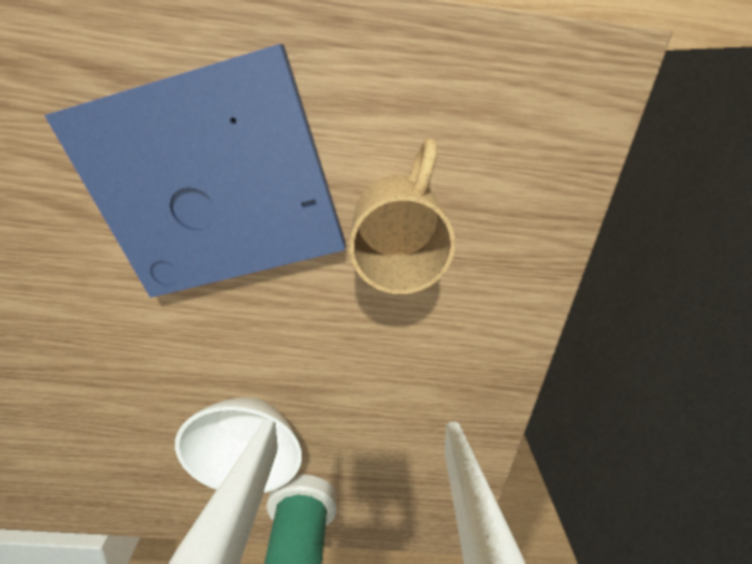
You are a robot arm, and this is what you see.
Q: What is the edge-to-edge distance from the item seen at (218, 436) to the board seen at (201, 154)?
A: Roughly 4.9 inches
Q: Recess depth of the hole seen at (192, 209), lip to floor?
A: Roughly 0.2 inches
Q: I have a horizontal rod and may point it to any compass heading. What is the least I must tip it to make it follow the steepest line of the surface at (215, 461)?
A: Roughly 57°
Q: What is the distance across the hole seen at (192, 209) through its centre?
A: Roughly 1.5 inches
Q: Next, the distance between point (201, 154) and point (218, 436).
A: Roughly 12.9 inches
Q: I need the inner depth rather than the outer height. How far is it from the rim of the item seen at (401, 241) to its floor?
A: Roughly 2.6 inches
